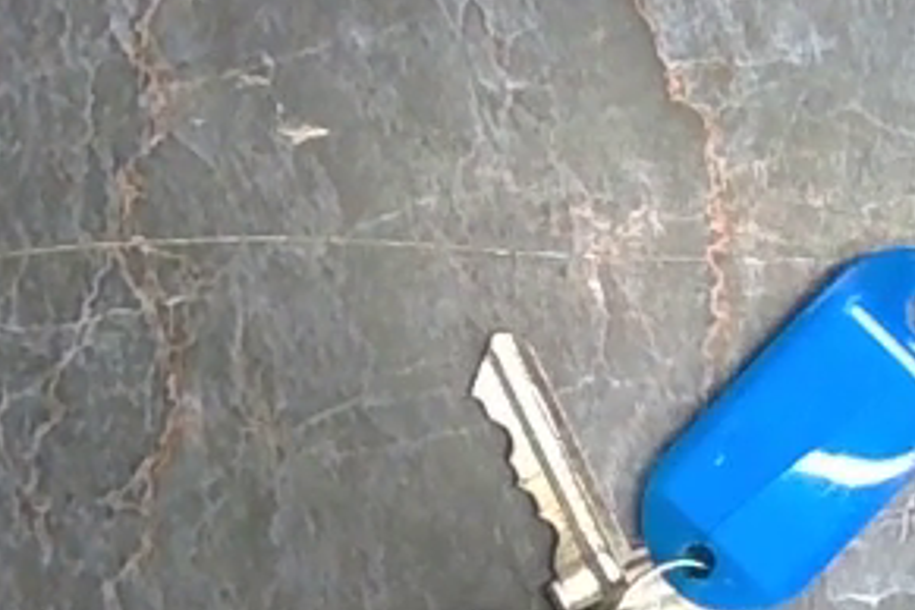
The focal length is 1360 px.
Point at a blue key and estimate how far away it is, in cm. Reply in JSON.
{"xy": [869, 375], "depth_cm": 15.3}
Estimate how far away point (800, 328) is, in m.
0.154
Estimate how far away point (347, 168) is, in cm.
14.4
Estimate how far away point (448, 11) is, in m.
0.145
